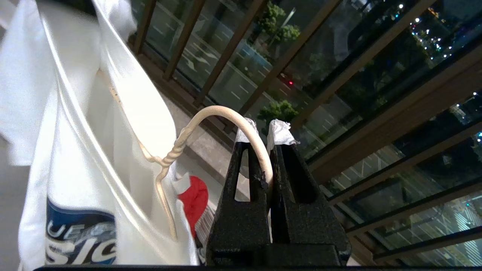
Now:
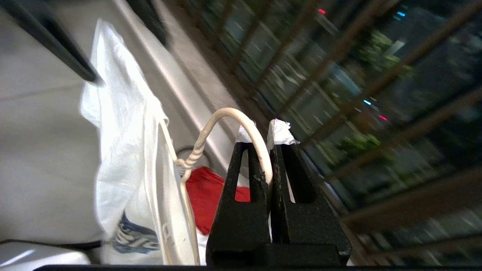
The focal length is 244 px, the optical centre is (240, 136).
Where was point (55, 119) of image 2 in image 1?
out of view
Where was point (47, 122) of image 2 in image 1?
out of view
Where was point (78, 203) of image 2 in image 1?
out of view
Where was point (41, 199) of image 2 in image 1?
out of view
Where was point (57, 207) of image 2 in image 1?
out of view
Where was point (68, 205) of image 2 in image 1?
out of view
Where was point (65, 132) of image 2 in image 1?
out of view
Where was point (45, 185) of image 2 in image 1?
out of view
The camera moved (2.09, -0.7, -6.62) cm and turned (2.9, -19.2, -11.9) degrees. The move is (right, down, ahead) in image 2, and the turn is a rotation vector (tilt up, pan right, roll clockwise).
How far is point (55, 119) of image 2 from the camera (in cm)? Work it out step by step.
In image 1: out of view, so can't triangulate
Depth ≈ 89.7 cm
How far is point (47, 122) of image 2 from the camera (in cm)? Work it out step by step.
In image 1: out of view, so can't triangulate
Depth ≈ 87.9 cm
